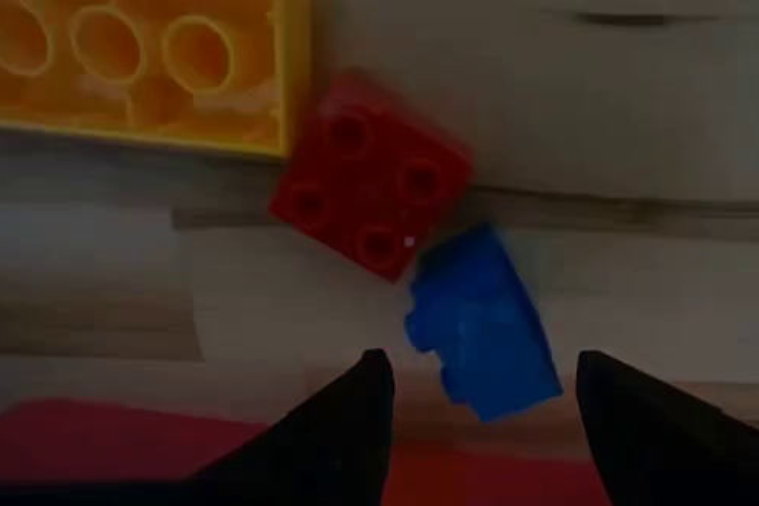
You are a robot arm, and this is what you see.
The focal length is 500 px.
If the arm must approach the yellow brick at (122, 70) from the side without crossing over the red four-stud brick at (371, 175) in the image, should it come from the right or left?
left
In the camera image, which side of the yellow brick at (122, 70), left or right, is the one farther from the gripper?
left
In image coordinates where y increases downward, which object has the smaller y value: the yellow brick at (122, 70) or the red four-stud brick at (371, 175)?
the yellow brick
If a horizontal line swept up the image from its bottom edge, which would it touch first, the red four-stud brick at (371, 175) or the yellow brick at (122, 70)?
the red four-stud brick
